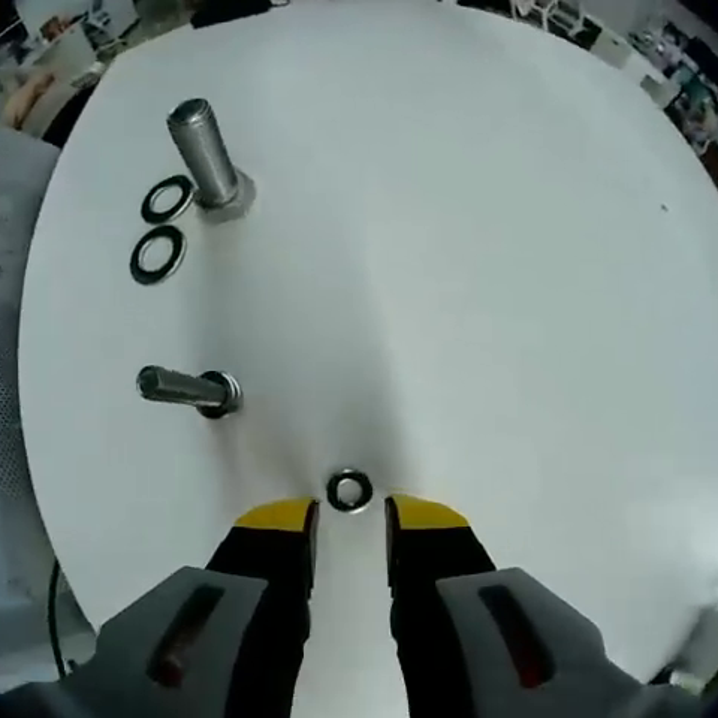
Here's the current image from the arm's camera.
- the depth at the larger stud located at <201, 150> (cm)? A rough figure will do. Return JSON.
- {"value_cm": 10}
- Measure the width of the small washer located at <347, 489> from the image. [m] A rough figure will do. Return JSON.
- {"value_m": 0.02}
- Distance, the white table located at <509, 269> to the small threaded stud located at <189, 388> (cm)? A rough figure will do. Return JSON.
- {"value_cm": 16}
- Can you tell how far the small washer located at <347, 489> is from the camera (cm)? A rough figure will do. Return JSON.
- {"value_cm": 13}
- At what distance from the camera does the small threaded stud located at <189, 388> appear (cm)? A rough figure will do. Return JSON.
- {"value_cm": 9}
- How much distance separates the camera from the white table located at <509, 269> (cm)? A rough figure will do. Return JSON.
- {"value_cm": 15}
